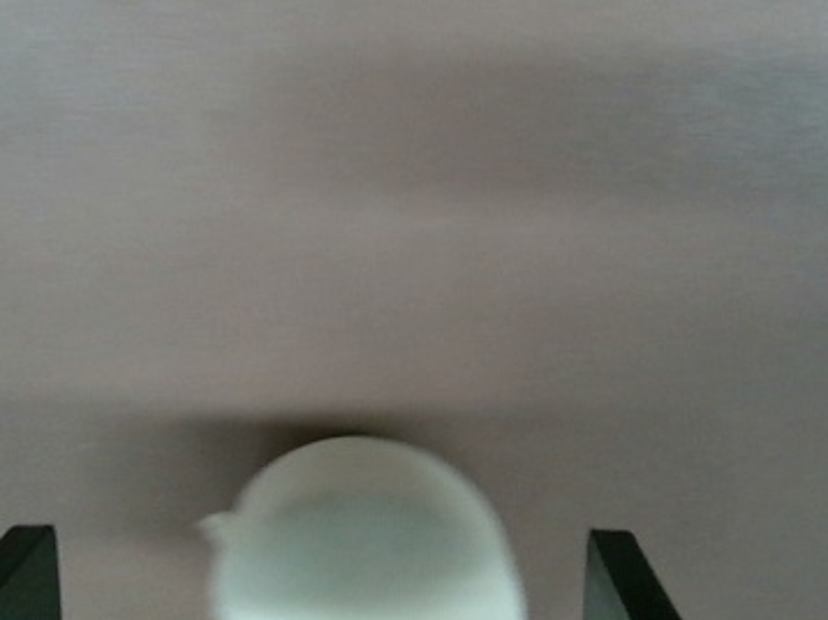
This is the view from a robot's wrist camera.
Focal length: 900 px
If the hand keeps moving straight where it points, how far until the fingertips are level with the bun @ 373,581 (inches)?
0.3 inches
